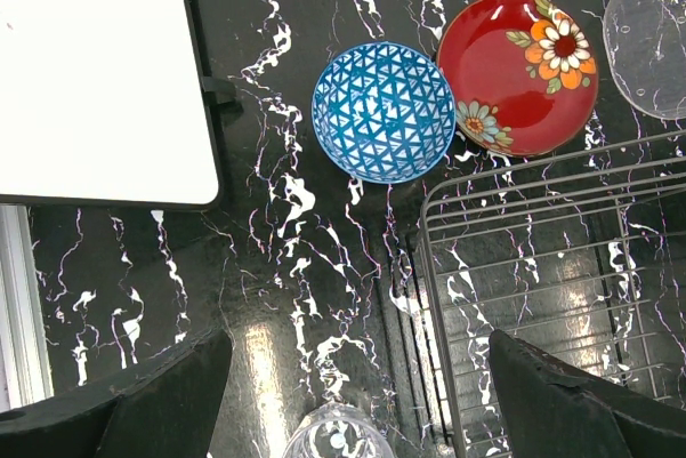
If the frame stays fixed, which way must the picture move to put the red dish located at (516, 59) in the centre, left or right?
[A] right [B] left

[B]

If the left and right halves of the photo were swapped, would the part of the dish rack located at (591, 254) end up in the right half?
[A] no [B] yes

[A]

